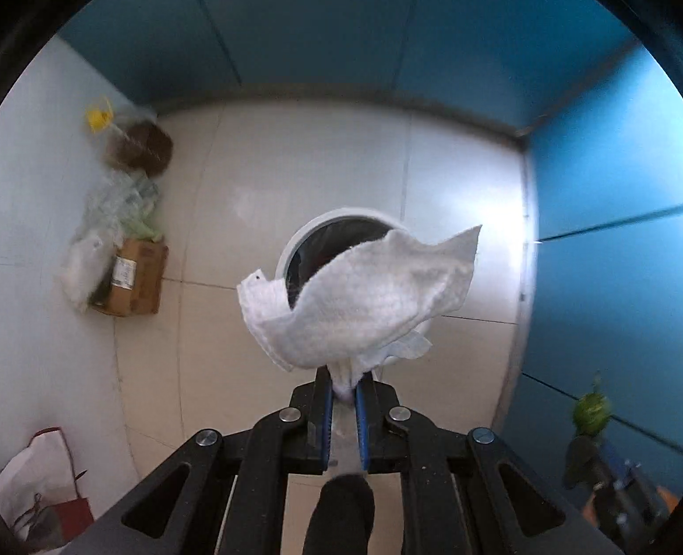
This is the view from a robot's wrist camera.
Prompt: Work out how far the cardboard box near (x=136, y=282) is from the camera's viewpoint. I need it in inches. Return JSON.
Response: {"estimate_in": 22.6}

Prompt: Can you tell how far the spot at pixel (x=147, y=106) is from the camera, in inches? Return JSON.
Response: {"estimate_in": 23.9}

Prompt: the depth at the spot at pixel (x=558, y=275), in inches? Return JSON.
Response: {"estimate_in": 17.2}

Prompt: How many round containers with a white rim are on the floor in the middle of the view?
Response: Just one

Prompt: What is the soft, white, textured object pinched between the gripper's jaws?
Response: It is a white cloth or paper towel.

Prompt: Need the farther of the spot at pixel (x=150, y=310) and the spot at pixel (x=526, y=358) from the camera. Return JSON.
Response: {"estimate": "spot at pixel (x=150, y=310)"}

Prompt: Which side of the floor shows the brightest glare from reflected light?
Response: The brightest glare is on the right side of the floor, near the blue wall.

